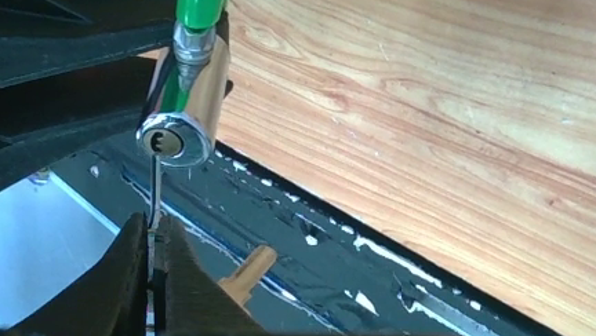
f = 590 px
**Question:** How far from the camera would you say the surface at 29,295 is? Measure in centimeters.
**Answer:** Its depth is about 67.6 centimeters.

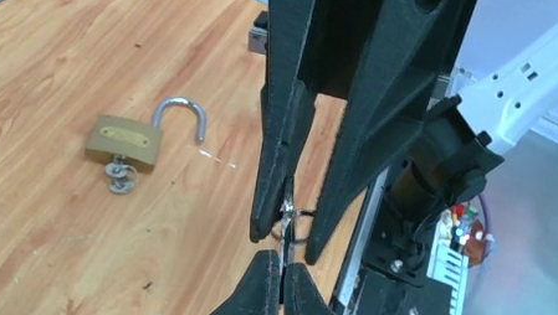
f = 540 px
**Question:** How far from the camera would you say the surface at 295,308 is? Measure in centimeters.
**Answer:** Its depth is about 10.0 centimeters.

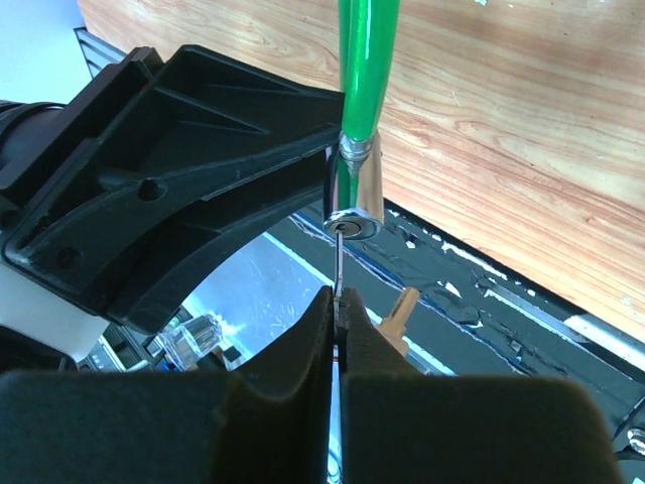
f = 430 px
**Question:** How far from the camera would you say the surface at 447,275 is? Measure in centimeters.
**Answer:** Its depth is about 29.9 centimeters.

